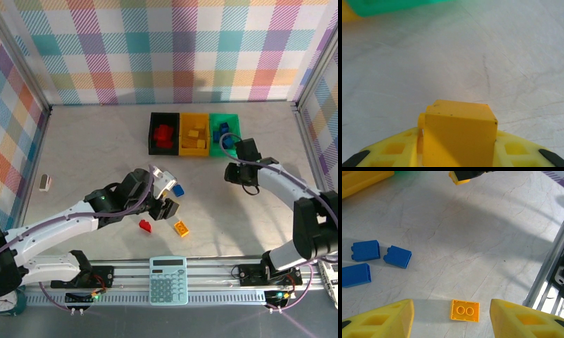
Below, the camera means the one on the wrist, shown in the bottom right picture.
How far left or right should I steer the arm to line up with the loose yellow plate near 465,311?
24 millimeters right
how far ahead along the gripper direction is the loose yellow plate near 465,311
approx. 97 millimeters
Before grasping, in my camera's picture, do I need to go up or down to point straight at the loose yellow plate near 465,311?
down
